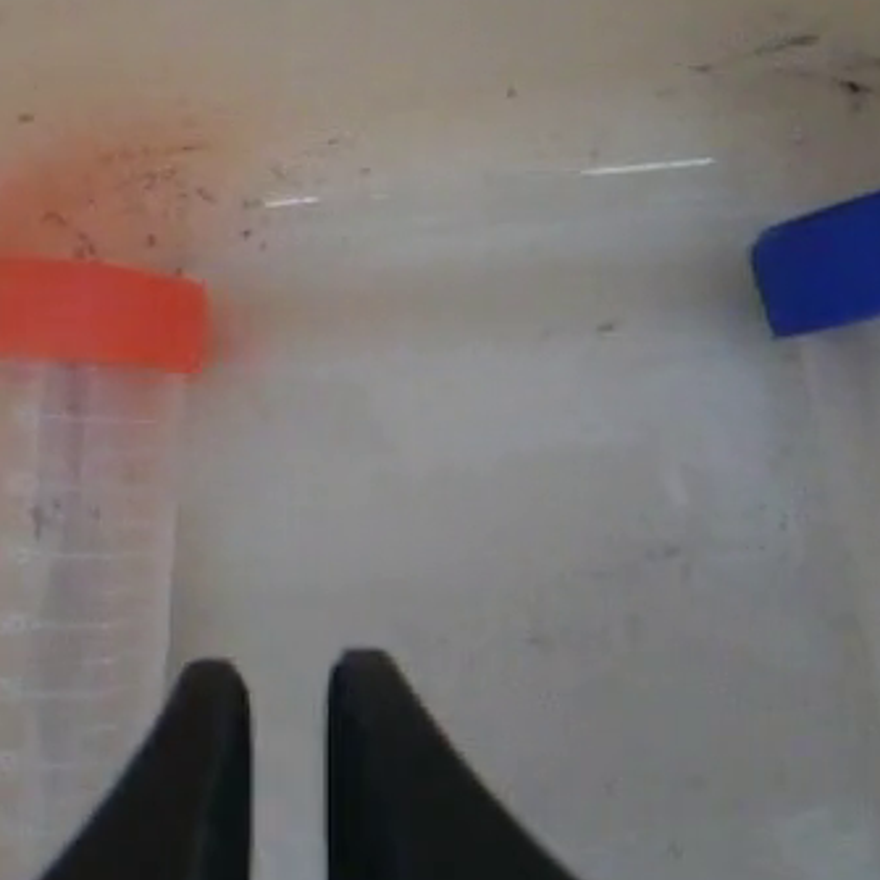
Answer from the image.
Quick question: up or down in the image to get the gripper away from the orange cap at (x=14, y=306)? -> down
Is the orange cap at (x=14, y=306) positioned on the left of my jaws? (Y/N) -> Y
